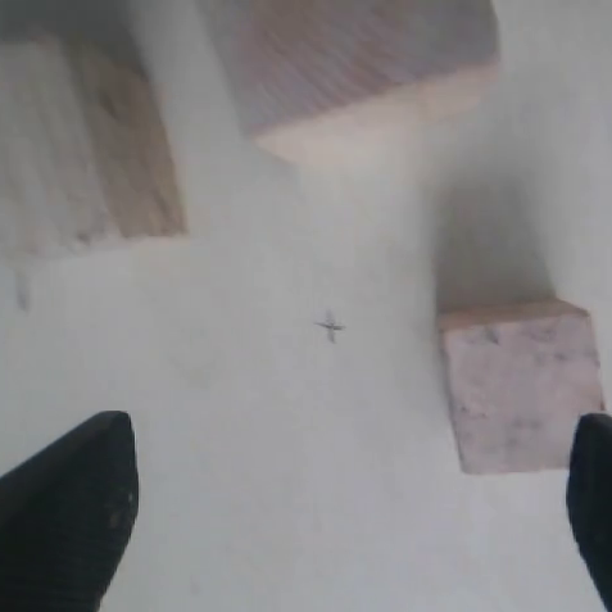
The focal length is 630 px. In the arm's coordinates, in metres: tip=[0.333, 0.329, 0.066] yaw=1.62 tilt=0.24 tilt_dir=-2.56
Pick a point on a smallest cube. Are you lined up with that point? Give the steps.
Smallest cube: at (521, 362)
Spot straight below the gripper: (386, 341)
Offset right in the image ≈ 0.037 m
Offset up in the image ≈ 0.008 m, ignoring height (the point only appears below the landing spot because of the viewpoint)
Image right, in the arm's axes = (cos(yaw), sin(yaw)) = (cos(1.62), sin(1.62)) = (-0.049, 0.999)
Image up, in the arm's axes = (-sin(yaw), cos(yaw)) = (-0.999, -0.049)
Move = offset right × image right + offset up × image up = 0.037 × (-0.049, 0.999) + 0.008 × (-0.999, -0.049) = (-0.010, 0.037) m
Target = tip + move = (0.333, 0.329) + (-0.010, 0.037) = (0.323, 0.366) m
Length of the move = √((-0.010)² + 0.037²) = 0.038 m
Lined up (within 0.02 m)? 0.038 ≥ 0.02, so no
